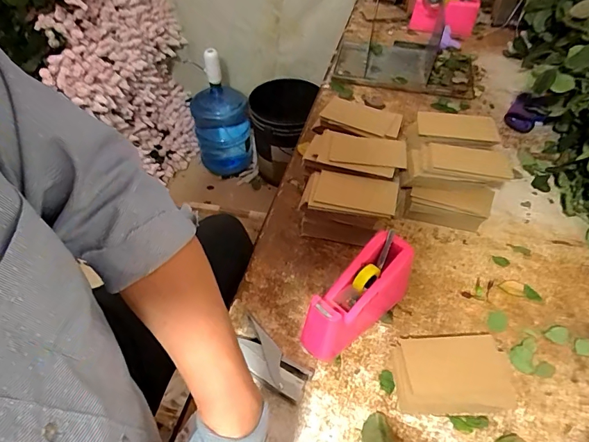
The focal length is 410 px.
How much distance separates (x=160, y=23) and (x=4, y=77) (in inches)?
65.88

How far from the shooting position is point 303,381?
574 mm

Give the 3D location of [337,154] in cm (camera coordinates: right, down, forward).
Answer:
(8.9, -13.8, 84.9)

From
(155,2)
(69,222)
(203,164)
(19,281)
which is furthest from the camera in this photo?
(203,164)

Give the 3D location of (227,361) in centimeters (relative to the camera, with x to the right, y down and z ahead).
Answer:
(-5.7, 11.8, 34.3)

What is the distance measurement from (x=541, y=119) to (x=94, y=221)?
1009 millimetres

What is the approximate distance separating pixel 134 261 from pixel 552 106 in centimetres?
102.9

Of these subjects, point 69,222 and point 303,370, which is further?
point 303,370

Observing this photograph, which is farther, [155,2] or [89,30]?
[155,2]

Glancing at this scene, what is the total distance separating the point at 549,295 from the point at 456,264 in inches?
6.07

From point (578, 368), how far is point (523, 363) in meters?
0.080

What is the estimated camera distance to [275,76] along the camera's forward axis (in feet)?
6.179

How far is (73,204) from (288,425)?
1.359ft

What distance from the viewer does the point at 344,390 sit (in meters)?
0.588

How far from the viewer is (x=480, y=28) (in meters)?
1.285

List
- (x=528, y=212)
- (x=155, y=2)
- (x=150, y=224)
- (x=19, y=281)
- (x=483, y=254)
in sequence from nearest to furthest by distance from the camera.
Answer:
1. (x=19, y=281)
2. (x=150, y=224)
3. (x=483, y=254)
4. (x=528, y=212)
5. (x=155, y=2)

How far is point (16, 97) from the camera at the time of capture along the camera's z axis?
0.266 m

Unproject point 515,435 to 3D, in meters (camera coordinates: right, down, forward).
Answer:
(0.294, 0.286, 0.542)

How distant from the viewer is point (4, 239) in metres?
0.225

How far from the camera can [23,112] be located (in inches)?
10.49

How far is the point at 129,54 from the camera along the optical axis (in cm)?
151.7

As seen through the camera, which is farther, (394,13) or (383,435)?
(394,13)

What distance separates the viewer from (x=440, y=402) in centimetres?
55.6
